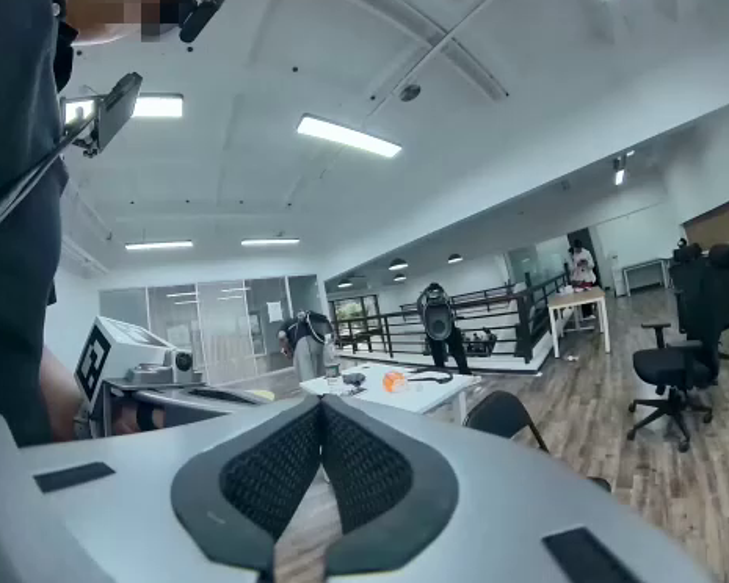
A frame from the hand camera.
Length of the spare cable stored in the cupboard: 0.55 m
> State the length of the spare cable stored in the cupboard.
The spare cable is 0.55 m long.
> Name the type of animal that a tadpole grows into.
A tadpole grows into a frog or a toad.
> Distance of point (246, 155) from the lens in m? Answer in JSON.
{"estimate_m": 2.89}
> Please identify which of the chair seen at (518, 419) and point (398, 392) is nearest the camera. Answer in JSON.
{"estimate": "chair seen at (518, 419)"}
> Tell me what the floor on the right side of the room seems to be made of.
It seems to be made of wood or wood-look planks.
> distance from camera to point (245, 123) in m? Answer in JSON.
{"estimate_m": 2.30}
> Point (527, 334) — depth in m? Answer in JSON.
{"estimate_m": 2.84}
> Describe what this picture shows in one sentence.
A wide-angle view past a gripper's two dark jaws shows a bright indoor room with several people, white tables, black chairs and a dark railing.
